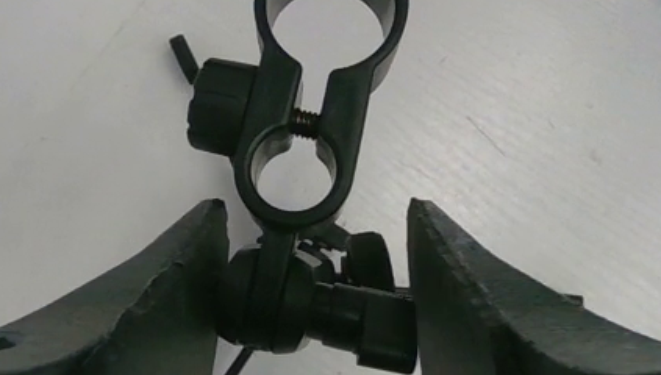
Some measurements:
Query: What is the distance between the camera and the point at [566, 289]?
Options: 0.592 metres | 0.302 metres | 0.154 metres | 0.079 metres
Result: 0.302 metres
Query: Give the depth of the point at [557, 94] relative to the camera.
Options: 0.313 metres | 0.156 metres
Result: 0.313 metres
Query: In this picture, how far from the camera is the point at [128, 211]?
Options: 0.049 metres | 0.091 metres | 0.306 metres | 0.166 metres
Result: 0.306 metres
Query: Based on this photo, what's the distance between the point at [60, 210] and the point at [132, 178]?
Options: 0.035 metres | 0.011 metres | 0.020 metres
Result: 0.035 metres
